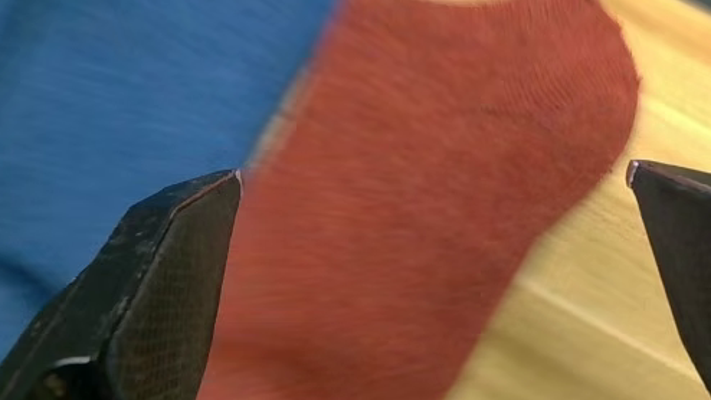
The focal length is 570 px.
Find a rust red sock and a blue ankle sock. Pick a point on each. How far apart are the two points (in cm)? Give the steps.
Rust red sock: at (456, 125), depth: about 16.4 cm
Blue ankle sock: at (160, 32), depth: about 16.2 cm
Difference across the image: about 9.0 cm
Depth difference = 16.4 - 16.2 = 0.2 cm
Distance = sqrt(difference across the image^2 + depth difference^2) = sqrt(9.0^2 + 0.2^2) = 9.0 cm
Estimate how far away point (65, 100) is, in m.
0.157
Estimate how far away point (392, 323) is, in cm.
15.6
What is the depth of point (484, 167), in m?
0.162
